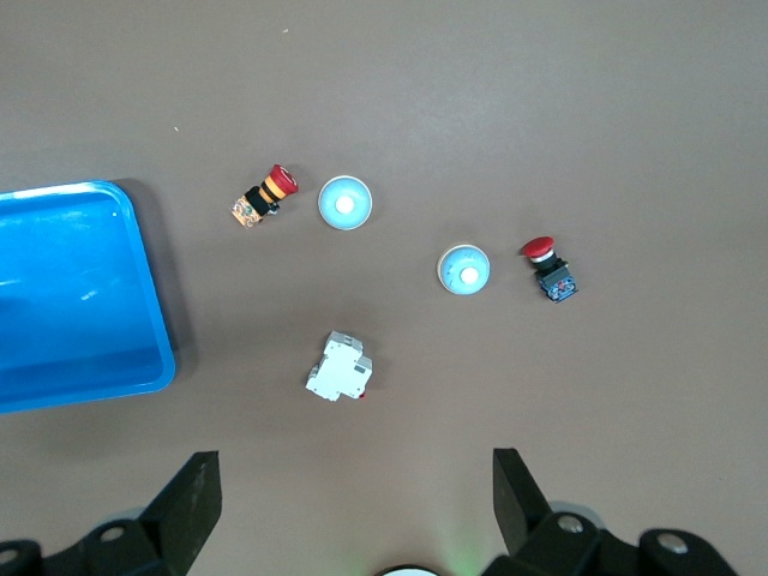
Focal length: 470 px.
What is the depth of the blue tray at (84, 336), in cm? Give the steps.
Real size: about 26.3 cm
Opposite edges: (61, 187), (89, 400)
Size in the image = sqrt((89 - 61)^2 + (400 - 187)^2) = 215 px
Depth = focal length * real size / size in the image = 470 * 26.3 / 215 = 57.5 cm
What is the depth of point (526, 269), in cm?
59.0
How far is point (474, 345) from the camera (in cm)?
61.4
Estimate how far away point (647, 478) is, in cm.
67.5
